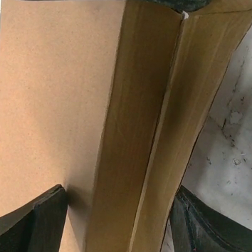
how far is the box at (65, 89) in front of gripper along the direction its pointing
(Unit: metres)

About 0.028 m.

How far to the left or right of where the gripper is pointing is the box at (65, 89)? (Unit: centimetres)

2.4 cm left.

